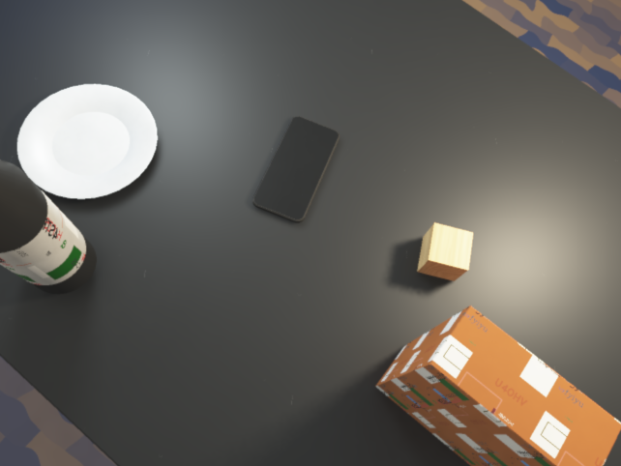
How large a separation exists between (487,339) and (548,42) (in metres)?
1.899

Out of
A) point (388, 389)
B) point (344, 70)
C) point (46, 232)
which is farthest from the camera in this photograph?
point (344, 70)

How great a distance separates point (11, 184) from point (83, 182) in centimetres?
22.0

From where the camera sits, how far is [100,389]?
0.584m

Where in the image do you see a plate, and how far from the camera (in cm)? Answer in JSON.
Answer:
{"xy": [87, 141], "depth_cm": 68.7}

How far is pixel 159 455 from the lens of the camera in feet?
1.853

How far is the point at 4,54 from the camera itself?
0.729 metres

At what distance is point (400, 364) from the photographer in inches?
21.32

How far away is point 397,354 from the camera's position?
0.622 m

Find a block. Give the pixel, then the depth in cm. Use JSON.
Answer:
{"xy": [445, 252], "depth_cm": 62.1}

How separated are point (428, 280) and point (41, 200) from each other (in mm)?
445

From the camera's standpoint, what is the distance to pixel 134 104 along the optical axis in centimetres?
70.2

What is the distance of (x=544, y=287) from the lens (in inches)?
26.32

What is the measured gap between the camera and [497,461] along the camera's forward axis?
488 millimetres

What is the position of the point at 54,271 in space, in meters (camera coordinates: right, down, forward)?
(-0.268, 0.040, 0.554)

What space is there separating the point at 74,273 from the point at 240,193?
0.712 feet

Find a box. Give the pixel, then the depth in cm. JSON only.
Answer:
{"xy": [500, 405], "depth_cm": 39.5}

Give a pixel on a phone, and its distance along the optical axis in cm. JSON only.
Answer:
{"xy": [296, 169], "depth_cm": 69.2}

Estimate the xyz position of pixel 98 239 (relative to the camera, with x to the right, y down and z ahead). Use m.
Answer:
(-0.260, 0.008, 0.645)

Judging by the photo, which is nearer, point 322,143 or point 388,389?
point 388,389
